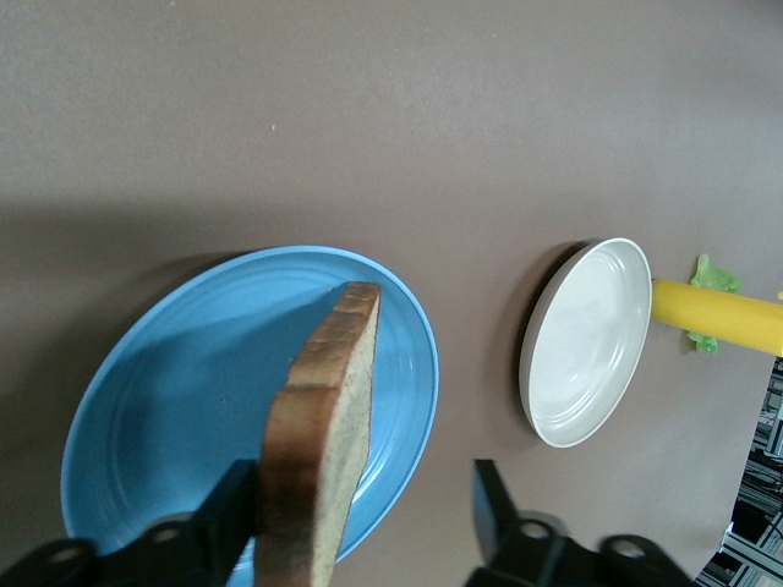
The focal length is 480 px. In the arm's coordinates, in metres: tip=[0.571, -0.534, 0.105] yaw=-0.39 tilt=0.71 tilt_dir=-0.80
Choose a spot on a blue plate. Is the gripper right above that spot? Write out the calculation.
Blue plate: pixel (175, 404)
Where the gripper would land: (341, 455)
Offset right in the picture ≈ -0.036 m
Offset up in the picture ≈ -0.006 m (measured in the arm's xy plane; from this camera angle, the point appears above the landing spot)
Picture right, in the arm's axes = (cos(yaw), sin(yaw)) = (cos(-0.39), sin(-0.39)) = (0.925, -0.380)
Picture up, in the arm's axes = (-sin(yaw), cos(yaw)) = (0.380, 0.925)
Move = offset right × picture right + offset up × picture up = -0.036 × (0.925, -0.380) + (-0.006) × (0.380, 0.925) = (-0.036, 0.008) m
Target = tip + move = (0.571, -0.534) + (-0.036, 0.008) = (0.535, -0.526) m
Length of the move = √((-0.036)² + 0.008²) = 0.037 m
Lined up (within 0.02 m)? 0.037 ≥ 0.02, so no
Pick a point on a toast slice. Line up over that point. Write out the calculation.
Toast slice: pixel (316, 437)
Where the gripper would land: (341, 455)
Offset right in the picture ≈ -0.020 m
Offset up in the picture ≈ 0.030 m
Picture right, in the arm's axes = (cos(yaw), sin(yaw)) = (cos(-0.39), sin(-0.39)) = (0.925, -0.380)
Picture up, in the arm's axes = (-sin(yaw), cos(yaw)) = (0.380, 0.925)
Move = offset right × picture right + offset up × picture up = -0.020 × (0.925, -0.380) + 0.030 × (0.380, 0.925) = (-0.007, 0.035) m
Target = tip + move = (0.571, -0.534) + (-0.007, 0.035) = (0.564, -0.499) m
Length of the move = √((-0.007)² + 0.035²) = 0.036 m
Lined up already (within 0.02 m)? 0.036 ≥ 0.02, so no
